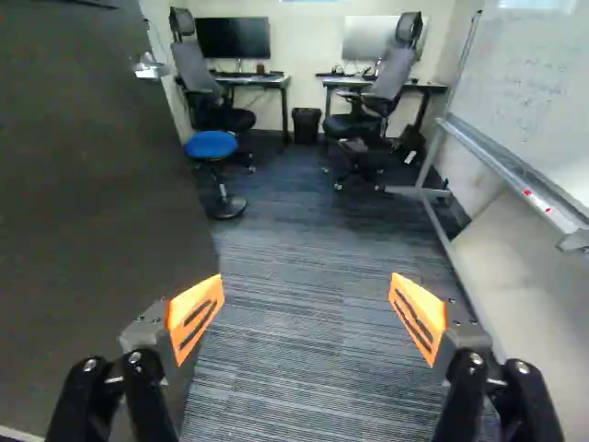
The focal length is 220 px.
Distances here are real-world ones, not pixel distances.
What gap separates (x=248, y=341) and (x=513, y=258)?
1248 mm

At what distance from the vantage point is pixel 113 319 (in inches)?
19.60

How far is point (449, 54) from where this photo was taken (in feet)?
7.024

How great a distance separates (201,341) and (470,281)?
4.600 feet

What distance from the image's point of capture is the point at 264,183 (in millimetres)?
2126

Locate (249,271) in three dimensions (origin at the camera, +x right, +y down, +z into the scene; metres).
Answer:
(-0.310, 0.234, 1.310)

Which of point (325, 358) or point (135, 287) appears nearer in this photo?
point (135, 287)

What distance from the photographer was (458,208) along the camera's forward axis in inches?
68.94

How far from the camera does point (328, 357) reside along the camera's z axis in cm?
95.7

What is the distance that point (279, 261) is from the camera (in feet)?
4.489

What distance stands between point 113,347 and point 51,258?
10.14 inches

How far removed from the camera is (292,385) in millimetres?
880

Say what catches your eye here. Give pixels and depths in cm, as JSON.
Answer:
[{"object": "blue stool", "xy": [210, 144], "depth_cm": 137.0}, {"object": "wheeled stand", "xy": [511, 161], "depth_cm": 91.0}, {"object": "dark door", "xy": [93, 193], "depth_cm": 45.3}]

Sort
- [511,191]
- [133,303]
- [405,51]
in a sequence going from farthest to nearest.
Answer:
1. [405,51]
2. [511,191]
3. [133,303]

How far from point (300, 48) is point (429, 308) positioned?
3171 millimetres

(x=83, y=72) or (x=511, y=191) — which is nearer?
(x=83, y=72)

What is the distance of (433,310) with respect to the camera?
134mm

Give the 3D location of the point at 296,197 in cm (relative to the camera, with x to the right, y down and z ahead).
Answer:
(-4.8, -30.0, 194.0)
